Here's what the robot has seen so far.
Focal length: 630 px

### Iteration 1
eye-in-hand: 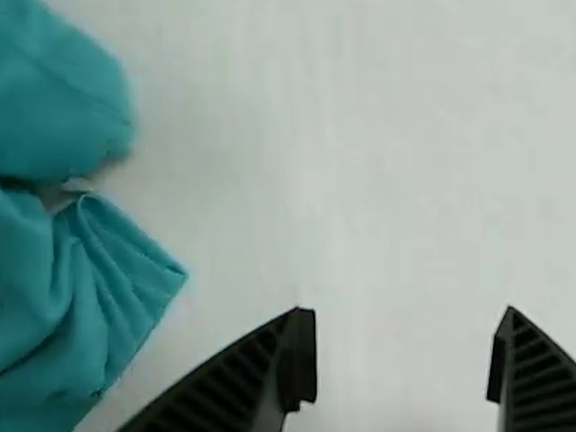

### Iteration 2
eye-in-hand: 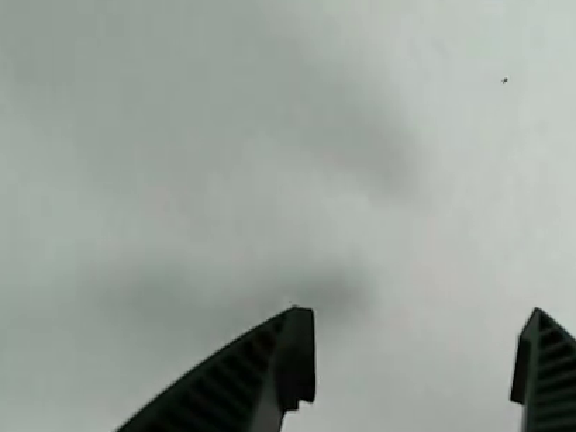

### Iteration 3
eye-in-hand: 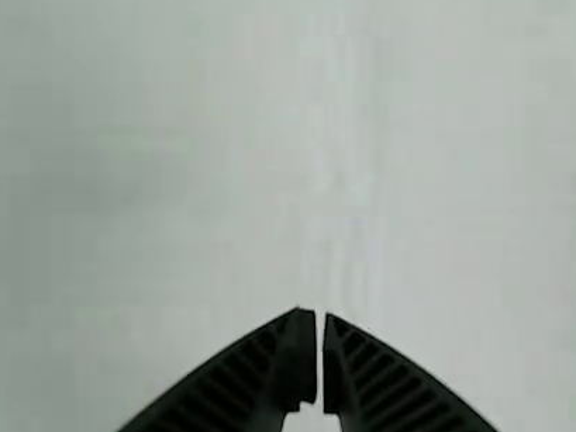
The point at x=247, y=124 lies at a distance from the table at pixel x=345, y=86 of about 0.047 metres.
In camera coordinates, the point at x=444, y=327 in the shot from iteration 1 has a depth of 0.226 metres.
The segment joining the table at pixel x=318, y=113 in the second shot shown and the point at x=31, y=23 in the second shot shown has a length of 0.071 metres.
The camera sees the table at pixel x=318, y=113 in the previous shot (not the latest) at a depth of 0.153 metres.
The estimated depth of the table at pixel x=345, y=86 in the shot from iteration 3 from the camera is 0.279 metres.
